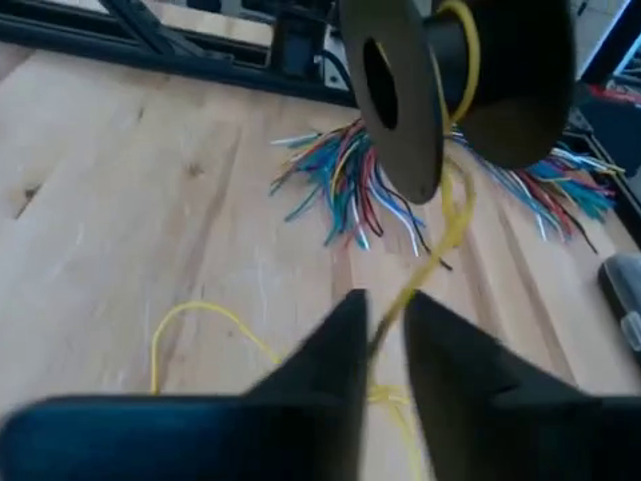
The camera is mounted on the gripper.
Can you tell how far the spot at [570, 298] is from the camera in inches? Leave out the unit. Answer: 13.3
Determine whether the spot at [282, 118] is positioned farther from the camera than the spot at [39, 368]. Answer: yes
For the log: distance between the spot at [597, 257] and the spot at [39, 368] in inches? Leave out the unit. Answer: 16.8
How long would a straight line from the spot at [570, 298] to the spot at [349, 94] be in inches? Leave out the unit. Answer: 11.6
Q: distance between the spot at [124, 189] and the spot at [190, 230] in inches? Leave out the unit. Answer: 2.5
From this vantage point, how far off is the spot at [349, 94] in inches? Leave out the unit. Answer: 18.3
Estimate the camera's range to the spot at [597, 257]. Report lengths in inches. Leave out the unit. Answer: 14.9
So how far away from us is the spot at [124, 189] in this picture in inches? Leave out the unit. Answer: 13.1
